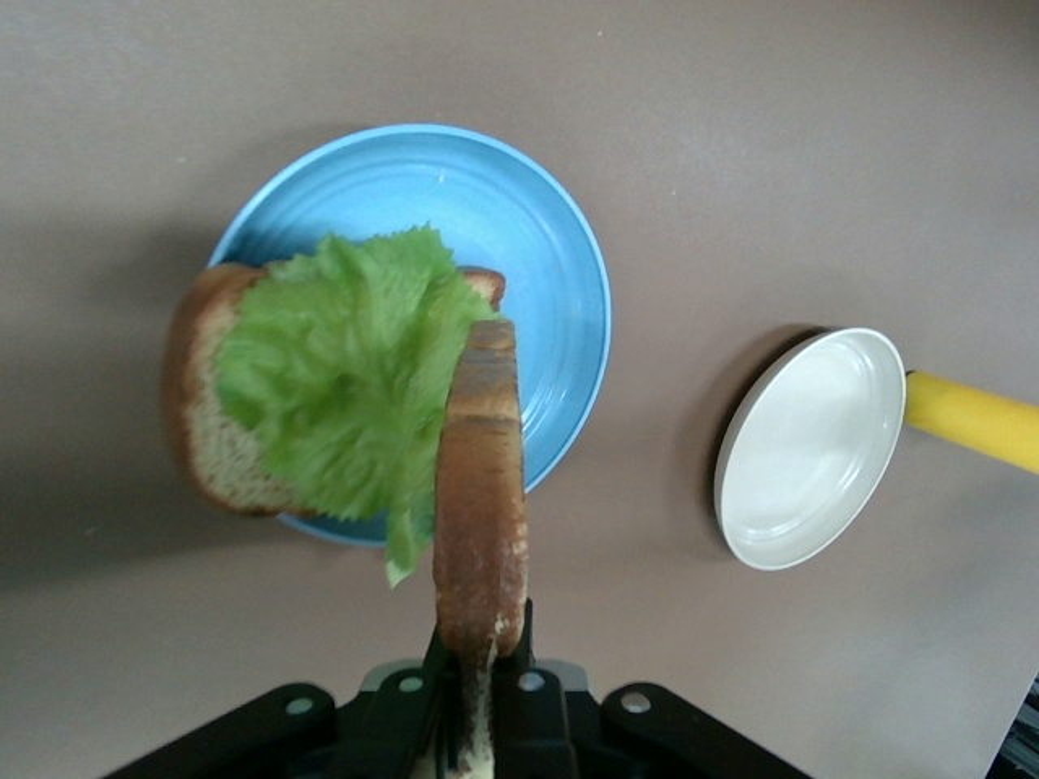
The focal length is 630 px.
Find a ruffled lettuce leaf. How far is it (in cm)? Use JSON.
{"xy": [336, 361], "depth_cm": 24.6}
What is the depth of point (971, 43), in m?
0.437
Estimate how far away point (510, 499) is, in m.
0.115
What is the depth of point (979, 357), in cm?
59.7
